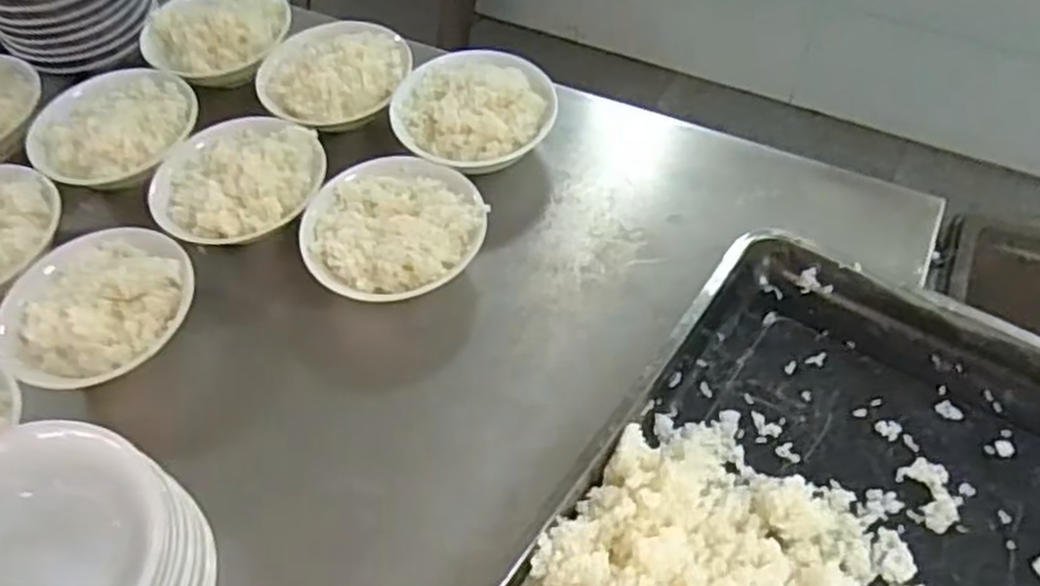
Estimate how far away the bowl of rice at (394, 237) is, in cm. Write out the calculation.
Edge pixels: (299, 226), (488, 226)
True span ≈ 18.2 cm
Span in pixels = 488 - 299 = 189 px
Focal length ≈ 780 px
Distance = focal length × true span / span in pixels = 780 × 18.2 / 189 = 75.1 cm
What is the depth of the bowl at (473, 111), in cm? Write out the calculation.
Edge pixels: (388, 111), (558, 111)
True span ≈ 18.1 cm
Span in pixels = 558 - 388 = 170 px
Distance = focal length × true span / span in pixels = 780 × 18.1 / 170 = 83.0 cm
